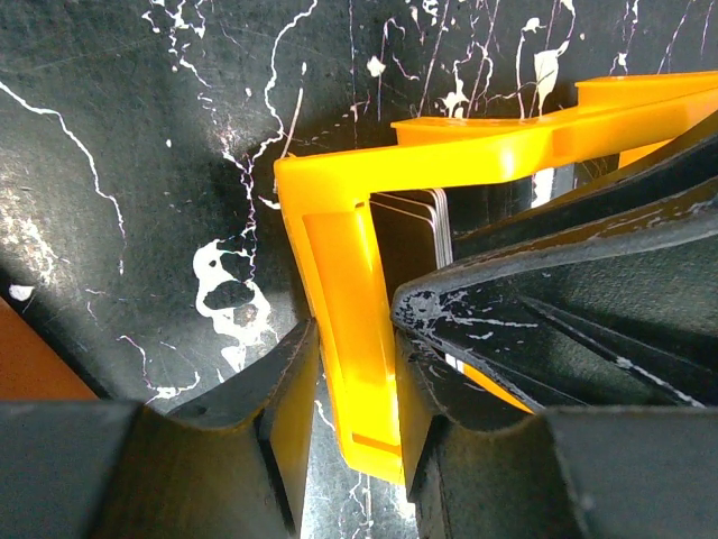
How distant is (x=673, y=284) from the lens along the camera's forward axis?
0.081 metres

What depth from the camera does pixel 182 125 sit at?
0.445ft

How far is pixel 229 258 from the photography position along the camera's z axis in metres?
0.155

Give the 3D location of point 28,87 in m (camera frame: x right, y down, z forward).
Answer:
(-0.090, -0.051, 0.118)

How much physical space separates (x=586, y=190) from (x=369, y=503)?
18.9 centimetres

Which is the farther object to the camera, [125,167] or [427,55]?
[427,55]

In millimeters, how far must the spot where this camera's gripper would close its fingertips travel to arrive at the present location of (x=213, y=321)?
53

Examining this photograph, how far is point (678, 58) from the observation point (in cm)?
21.3

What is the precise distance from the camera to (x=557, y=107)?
0.631 feet

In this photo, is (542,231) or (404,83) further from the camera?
(404,83)

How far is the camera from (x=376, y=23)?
0.490 feet

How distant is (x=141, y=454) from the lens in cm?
3.3

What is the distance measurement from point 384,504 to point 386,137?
187mm

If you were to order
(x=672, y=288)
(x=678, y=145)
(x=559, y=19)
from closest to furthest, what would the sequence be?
(x=672, y=288)
(x=678, y=145)
(x=559, y=19)

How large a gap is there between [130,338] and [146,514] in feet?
0.433

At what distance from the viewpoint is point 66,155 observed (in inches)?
4.96

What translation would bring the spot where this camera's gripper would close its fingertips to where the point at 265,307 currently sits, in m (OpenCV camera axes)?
(-0.034, -0.007, 0.017)

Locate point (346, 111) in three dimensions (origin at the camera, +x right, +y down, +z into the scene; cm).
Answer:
(-0.5, -5.7, 15.5)

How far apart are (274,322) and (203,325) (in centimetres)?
2.6

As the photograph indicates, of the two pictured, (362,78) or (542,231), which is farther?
(362,78)

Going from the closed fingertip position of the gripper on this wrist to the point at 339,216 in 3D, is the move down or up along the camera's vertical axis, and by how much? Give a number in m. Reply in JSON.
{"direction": "up", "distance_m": 0.035}

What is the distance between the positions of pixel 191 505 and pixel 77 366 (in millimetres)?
130

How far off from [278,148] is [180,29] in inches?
1.75

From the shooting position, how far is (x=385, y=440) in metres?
0.153

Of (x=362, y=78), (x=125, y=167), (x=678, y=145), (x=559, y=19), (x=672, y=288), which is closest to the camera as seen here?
(x=672, y=288)

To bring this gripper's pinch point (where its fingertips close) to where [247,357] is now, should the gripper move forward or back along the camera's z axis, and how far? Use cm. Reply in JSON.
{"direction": "forward", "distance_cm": 2.1}

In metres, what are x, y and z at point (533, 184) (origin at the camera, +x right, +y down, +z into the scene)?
(0.078, -0.040, 0.197)
